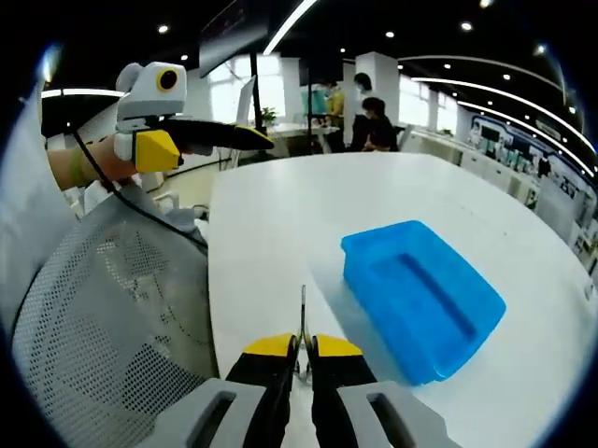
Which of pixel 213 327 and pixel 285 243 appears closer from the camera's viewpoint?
pixel 213 327

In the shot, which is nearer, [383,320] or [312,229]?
[383,320]

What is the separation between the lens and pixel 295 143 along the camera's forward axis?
2.542 meters

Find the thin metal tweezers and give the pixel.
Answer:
(304,309)

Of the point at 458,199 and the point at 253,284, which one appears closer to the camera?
the point at 253,284

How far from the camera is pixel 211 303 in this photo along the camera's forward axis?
0.204m

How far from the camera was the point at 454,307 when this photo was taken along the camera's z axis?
0.168 m

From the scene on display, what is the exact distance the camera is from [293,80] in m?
3.195

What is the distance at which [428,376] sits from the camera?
97 mm

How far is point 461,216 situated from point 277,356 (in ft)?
1.570

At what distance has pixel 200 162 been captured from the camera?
3.635m

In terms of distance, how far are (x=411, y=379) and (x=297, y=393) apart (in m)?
0.098

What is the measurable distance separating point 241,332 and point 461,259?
248 millimetres

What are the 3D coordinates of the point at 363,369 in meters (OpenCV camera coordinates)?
(0.025, 0.053, 0.065)

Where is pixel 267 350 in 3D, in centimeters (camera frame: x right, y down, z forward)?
(-1.6, 5.1, 8.0)

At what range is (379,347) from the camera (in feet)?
0.512

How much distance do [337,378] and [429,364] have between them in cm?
9.1

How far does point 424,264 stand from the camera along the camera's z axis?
0.220 meters
